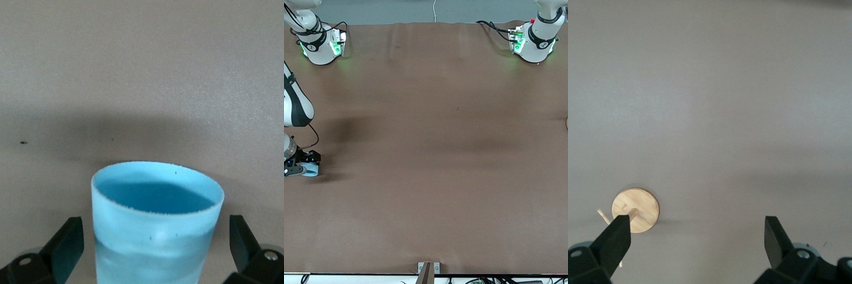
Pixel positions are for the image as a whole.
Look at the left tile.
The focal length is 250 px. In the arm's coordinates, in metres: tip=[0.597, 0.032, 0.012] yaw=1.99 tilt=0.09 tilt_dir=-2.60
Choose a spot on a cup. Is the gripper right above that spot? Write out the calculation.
Cup: pixel (155, 232)
Where the gripper would land: (156, 221)
Offset right in the image ~ 0.003 m
Offset up in the image ~ 0.013 m (measured in the arm's xy plane; from this camera angle, the point appears below the landing spot)
Image right, in the arm's axes = (cos(yaw), sin(yaw)) = (cos(1.99), sin(1.99)) = (-0.407, 0.913)
Image up, in the arm's axes = (-sin(yaw), cos(yaw)) = (-0.913, -0.407)
Move = offset right * image right + offset up * image up = 0.003 * (-0.407, 0.913) + 0.013 * (-0.913, -0.407) = (-0.013, -0.003) m
New position = tip + move = (0.597, 0.032) + (-0.013, -0.003) = (0.584, 0.029) m
Length of the move = sqrt((-0.013)**2 + (-0.003)**2) = 0.013 m
Lined up (within 0.02 m)? 0.013 < 0.02, so yes
